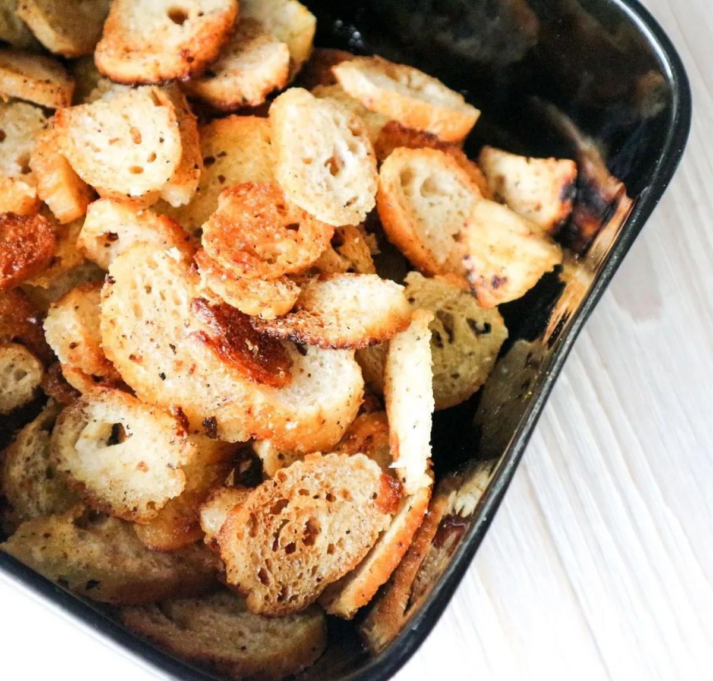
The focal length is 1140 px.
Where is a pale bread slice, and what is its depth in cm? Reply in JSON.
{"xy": [410, 402], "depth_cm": 32.8}
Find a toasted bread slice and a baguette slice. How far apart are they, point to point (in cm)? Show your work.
Toasted bread slice: at (210, 377), depth ≈ 32.4 cm
Baguette slice: at (305, 531), depth ≈ 32.9 cm
Difference across the image ≈ 5.2 cm
Depth difference = 32.9 - 32.4 = 0.5 cm
Total distance = √(difference across the image² + depth difference²) = √(5.2² + 0.5²) = 5.2 cm
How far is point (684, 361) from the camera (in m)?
0.41
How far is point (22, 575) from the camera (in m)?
0.28
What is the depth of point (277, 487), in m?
0.33
